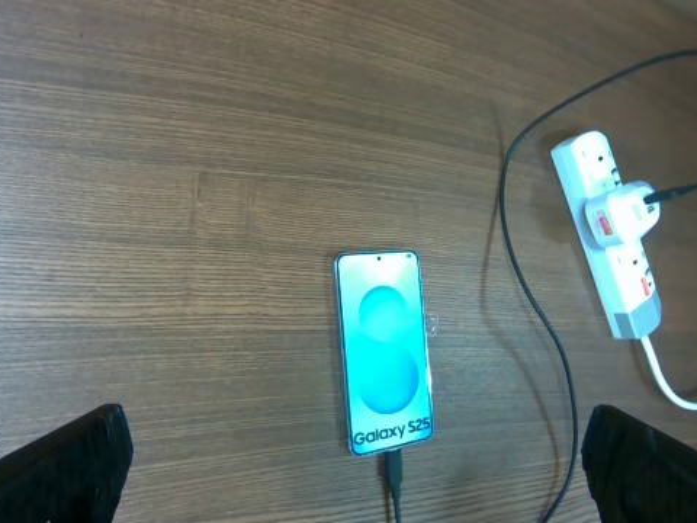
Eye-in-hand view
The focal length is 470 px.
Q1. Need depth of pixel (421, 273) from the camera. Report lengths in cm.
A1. 38

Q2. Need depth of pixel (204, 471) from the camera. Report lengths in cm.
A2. 30

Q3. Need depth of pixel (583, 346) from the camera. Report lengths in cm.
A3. 45

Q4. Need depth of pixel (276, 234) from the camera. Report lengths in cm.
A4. 33

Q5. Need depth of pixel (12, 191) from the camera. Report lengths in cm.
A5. 27

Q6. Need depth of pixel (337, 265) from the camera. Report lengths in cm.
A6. 34

